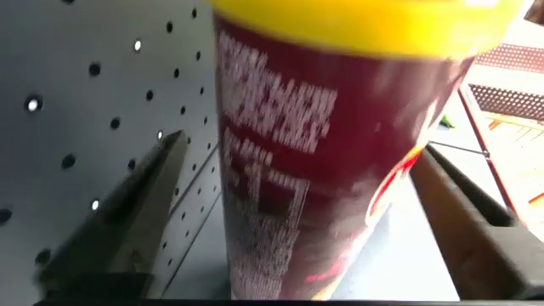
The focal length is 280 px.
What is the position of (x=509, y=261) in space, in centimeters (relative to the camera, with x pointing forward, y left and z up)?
(6.7, -5.8, -2.5)

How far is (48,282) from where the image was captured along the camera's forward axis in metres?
0.062

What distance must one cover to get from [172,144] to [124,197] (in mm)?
32

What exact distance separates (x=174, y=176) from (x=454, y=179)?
0.332ft

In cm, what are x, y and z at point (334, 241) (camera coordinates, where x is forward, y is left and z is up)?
(8.5, -1.9, -2.6)

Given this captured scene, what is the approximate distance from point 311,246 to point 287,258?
0.42 inches

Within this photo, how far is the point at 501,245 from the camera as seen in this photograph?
0.071 meters

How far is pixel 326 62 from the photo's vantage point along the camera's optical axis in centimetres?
5.0

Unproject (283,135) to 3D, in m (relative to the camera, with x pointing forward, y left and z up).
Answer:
(0.061, -0.003, 0.005)

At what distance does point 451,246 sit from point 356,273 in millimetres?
137

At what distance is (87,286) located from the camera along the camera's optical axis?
6.1 centimetres

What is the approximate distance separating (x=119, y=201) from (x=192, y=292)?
0.142 meters

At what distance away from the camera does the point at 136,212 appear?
0.262 feet

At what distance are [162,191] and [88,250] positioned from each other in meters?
0.032

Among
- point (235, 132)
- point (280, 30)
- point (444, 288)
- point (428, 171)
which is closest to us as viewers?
point (280, 30)

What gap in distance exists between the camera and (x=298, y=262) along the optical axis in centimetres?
9.2

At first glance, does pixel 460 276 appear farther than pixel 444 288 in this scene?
No

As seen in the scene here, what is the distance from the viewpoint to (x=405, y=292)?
20.2 cm

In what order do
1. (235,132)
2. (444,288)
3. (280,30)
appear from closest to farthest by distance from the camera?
1. (280,30)
2. (235,132)
3. (444,288)

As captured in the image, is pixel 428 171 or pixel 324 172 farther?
pixel 428 171

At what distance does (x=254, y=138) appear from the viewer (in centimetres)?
6.6

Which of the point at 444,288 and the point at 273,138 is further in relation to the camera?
the point at 444,288

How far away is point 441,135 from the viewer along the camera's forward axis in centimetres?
32.1
